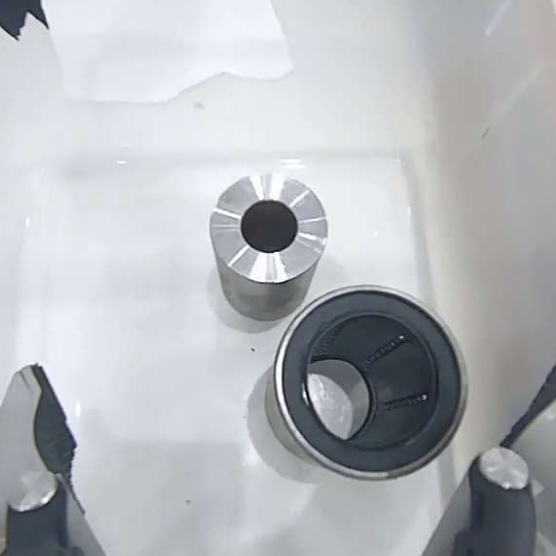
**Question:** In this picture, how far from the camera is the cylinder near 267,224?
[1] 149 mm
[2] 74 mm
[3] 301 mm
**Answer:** 1

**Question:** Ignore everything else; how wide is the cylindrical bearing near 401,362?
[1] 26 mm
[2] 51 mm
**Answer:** 2

